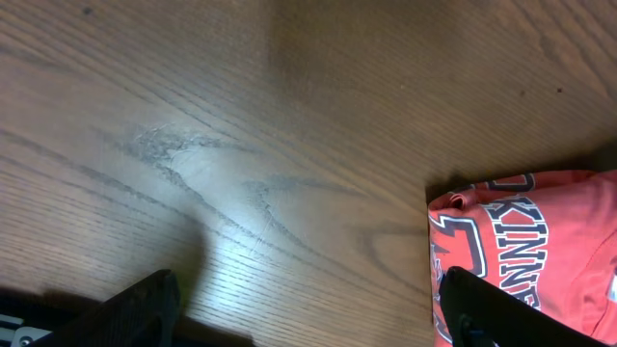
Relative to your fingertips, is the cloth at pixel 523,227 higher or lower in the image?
Higher.
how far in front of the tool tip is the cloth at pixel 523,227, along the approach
Approx. 0.144 m.
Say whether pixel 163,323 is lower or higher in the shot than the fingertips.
Lower.
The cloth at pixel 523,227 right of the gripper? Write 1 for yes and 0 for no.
1
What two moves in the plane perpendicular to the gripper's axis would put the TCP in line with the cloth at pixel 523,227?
Right by 0.179 m, down by 0.083 m.
